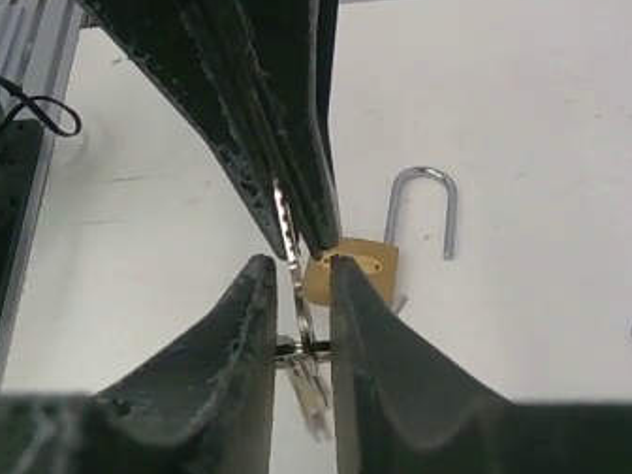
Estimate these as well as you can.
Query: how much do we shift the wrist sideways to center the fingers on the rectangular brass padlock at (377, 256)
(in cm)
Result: 4.3 cm to the right.
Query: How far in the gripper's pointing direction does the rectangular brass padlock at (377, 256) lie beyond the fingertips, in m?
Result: Approx. 0.181 m.
